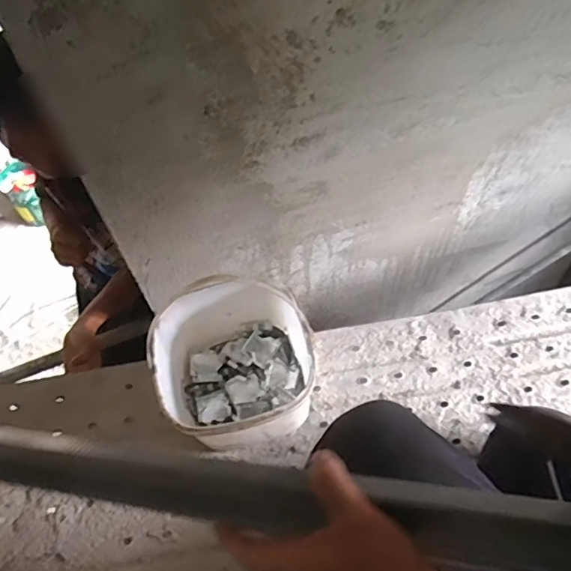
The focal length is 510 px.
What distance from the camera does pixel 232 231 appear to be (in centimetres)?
87.5

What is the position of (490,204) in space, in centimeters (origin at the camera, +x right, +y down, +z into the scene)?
(44.3, -17.6, 109.9)

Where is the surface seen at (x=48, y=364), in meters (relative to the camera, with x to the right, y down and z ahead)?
(-0.634, 0.211, 1.359)

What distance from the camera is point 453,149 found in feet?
2.999

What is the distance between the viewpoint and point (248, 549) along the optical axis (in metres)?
0.382

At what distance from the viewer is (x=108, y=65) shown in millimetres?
572

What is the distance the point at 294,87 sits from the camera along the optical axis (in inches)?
26.95

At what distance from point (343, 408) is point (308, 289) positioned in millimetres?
348

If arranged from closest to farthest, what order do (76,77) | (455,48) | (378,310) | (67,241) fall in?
(76,77) → (455,48) → (67,241) → (378,310)

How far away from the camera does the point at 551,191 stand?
1.142 metres

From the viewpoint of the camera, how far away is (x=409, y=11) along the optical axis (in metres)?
0.651

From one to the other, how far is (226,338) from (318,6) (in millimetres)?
524

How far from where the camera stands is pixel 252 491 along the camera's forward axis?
14.82 inches

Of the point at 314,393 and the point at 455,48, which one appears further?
the point at 314,393

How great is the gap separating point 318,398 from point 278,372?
79 millimetres

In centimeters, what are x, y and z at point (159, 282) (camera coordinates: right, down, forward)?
(-22.2, -0.5, 89.8)

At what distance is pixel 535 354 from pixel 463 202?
361 mm

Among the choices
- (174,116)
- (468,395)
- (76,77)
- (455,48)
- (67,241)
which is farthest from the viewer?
(67,241)

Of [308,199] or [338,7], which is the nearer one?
[338,7]

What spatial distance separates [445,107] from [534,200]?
46.0 centimetres

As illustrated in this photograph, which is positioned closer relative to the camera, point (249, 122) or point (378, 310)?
point (249, 122)

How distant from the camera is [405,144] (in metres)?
0.854

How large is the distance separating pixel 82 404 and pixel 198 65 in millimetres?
590
